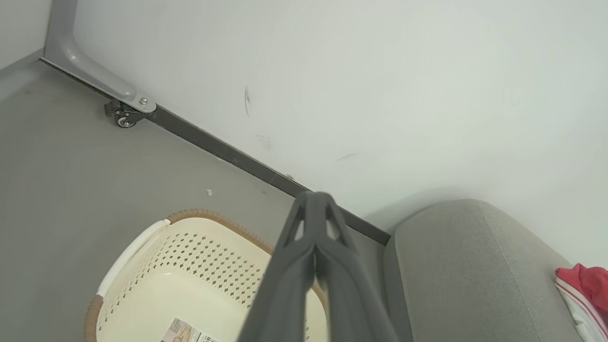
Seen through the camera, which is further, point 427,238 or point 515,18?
point 427,238

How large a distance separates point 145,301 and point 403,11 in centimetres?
58.3

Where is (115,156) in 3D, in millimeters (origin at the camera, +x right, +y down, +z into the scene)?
(-332, -25, 549)

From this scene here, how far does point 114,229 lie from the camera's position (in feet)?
1.572

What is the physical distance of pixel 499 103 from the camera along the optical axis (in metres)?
0.556

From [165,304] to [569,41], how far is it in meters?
0.765

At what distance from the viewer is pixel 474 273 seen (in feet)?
1.772

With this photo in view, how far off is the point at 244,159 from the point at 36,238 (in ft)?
1.262

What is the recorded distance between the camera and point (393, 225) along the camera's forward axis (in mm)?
829

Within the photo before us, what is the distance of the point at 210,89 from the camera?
0.594 meters

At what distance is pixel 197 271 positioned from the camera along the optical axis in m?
0.486

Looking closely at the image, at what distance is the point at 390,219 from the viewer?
31.95 inches

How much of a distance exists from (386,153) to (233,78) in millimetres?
354

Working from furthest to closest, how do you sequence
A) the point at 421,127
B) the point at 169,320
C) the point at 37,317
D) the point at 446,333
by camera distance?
1. the point at 421,127
2. the point at 446,333
3. the point at 169,320
4. the point at 37,317

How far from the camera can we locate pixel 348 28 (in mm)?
494

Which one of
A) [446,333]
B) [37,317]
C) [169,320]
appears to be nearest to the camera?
[37,317]

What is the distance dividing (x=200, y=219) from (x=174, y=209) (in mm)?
165

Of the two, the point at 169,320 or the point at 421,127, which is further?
the point at 421,127

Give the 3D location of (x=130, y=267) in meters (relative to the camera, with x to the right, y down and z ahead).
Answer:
(-0.195, 0.109, 0.352)

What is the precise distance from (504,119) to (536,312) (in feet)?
1.138

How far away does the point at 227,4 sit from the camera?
486 mm

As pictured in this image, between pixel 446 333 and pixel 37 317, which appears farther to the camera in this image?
pixel 446 333

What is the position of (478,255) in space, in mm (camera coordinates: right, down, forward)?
(327, 159, 555)
